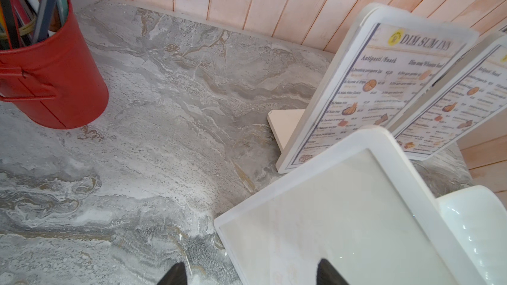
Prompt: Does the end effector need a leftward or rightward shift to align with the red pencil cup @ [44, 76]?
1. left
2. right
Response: 1.

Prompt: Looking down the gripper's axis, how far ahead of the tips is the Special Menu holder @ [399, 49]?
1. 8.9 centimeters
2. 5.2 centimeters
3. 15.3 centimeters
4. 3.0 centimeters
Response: 3.

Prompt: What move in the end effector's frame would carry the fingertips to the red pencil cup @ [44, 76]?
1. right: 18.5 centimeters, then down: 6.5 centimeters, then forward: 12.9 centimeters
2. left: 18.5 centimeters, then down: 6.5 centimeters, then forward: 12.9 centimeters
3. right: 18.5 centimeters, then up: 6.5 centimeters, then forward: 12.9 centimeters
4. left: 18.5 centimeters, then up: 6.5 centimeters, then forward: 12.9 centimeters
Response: 4.

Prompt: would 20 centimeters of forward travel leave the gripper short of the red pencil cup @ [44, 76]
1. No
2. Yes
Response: 1.

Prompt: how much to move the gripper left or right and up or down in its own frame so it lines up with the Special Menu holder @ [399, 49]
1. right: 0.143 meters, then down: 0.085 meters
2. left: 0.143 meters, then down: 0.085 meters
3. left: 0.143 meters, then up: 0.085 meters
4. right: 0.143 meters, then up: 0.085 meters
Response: 4.

